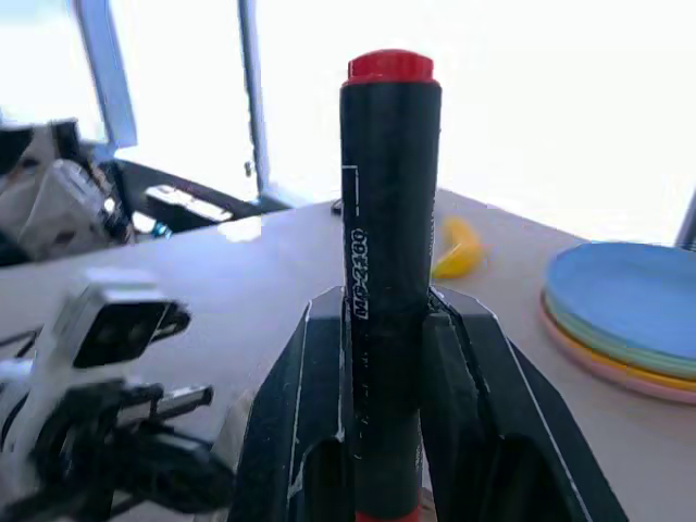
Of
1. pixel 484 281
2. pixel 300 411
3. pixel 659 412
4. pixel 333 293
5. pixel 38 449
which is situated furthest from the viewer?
pixel 484 281

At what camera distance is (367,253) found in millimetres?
79

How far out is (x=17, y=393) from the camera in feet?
0.740

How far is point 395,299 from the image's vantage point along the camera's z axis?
3.17 inches

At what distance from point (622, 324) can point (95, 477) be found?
1.360ft

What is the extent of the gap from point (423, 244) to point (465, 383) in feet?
0.088

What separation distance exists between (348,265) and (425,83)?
3.5cm

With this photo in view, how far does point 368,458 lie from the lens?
9.1cm

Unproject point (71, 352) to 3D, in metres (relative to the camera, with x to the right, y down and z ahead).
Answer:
(-0.135, 0.046, 0.211)

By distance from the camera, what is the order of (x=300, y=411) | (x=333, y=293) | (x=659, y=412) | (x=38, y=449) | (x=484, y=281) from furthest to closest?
(x=484, y=281) > (x=659, y=412) > (x=38, y=449) > (x=333, y=293) > (x=300, y=411)

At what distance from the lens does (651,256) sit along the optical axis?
0.468m

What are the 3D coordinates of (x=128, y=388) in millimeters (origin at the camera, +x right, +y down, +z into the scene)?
(-117, 70, 234)

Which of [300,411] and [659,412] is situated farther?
[659,412]

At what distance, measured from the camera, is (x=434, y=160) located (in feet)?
0.261

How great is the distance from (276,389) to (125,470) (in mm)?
200

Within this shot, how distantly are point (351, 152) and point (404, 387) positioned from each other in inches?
1.82

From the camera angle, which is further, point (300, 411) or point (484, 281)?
point (484, 281)

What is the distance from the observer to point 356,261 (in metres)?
0.080

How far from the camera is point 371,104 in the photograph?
71 mm

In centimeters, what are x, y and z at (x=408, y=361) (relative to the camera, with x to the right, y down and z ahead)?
(1.3, 2.0, 8.4)

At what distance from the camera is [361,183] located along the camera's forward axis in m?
0.075

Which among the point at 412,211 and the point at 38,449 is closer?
the point at 412,211

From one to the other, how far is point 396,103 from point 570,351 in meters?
0.404
